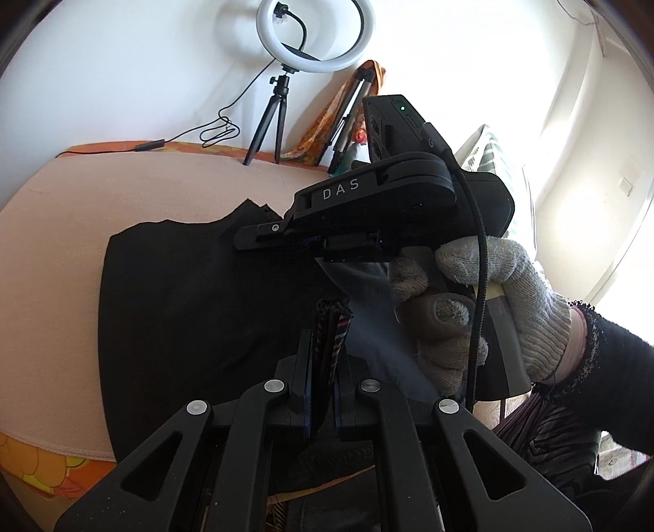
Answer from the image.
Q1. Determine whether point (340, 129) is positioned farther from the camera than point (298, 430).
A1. yes

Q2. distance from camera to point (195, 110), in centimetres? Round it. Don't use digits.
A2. forty-two centimetres

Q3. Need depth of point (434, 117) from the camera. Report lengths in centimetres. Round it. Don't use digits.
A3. sixty-eight centimetres

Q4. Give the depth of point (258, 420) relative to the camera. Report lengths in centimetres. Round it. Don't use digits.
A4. six centimetres

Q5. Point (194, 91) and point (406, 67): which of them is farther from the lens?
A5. point (406, 67)

